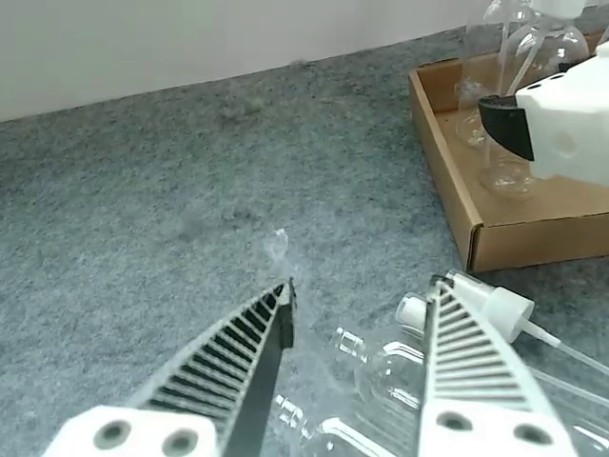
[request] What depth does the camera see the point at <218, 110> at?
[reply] 39.8 cm
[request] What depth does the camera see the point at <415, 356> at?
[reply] 21.7 cm
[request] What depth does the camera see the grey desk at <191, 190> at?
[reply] 33.3 cm
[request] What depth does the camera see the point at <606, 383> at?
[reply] 19.2 cm
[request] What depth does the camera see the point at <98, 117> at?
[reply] 43.4 cm
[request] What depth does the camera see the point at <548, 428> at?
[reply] 7.1 cm
